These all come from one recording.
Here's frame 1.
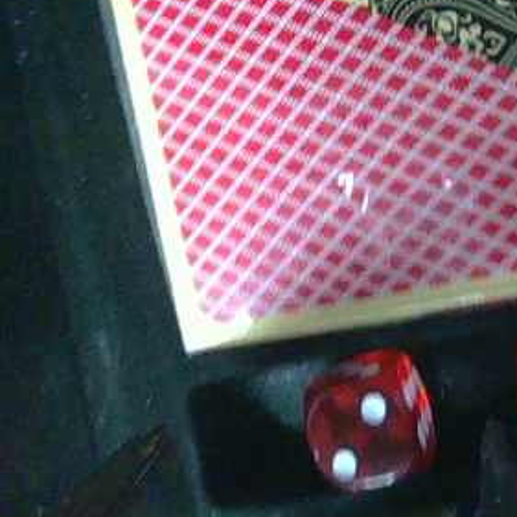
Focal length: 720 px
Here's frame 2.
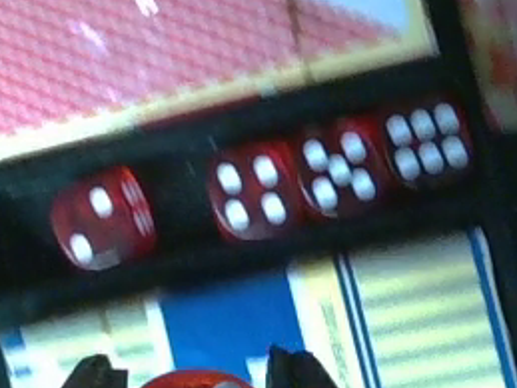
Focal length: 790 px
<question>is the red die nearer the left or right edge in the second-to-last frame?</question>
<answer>right</answer>
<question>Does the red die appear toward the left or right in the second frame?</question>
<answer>left</answer>
